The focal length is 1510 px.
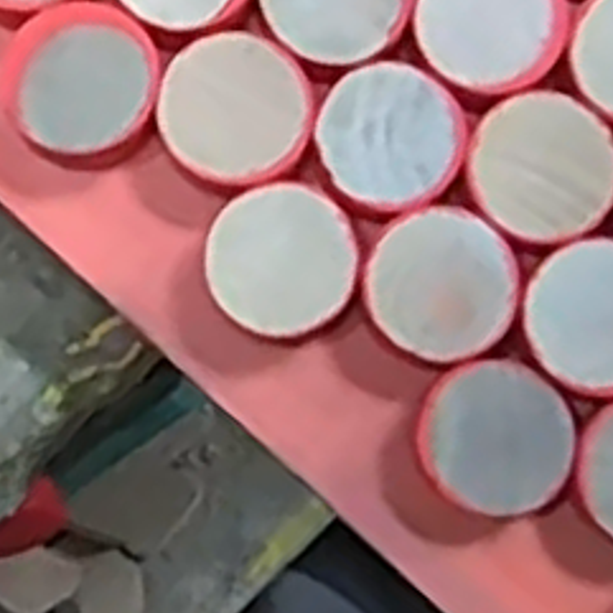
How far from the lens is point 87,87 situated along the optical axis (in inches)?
8.49

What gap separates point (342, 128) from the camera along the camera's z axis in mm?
217

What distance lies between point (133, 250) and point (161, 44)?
0.101 ft

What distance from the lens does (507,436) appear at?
0.700ft

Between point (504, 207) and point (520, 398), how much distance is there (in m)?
0.027

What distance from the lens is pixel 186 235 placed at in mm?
225

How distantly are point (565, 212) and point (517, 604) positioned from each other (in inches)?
2.27

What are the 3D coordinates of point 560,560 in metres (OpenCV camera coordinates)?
(0.037, 0.037, 0.222)

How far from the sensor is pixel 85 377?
248 mm

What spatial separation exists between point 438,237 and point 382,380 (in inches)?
0.93

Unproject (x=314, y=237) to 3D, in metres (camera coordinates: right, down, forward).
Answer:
(0.001, -0.010, 0.215)

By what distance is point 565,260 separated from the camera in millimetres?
215

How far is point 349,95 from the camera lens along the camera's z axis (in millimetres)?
217

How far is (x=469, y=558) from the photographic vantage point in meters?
0.222

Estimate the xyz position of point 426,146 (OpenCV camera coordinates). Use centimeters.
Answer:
(1.7, -2.3, 21.7)

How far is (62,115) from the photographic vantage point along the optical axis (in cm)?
21.5
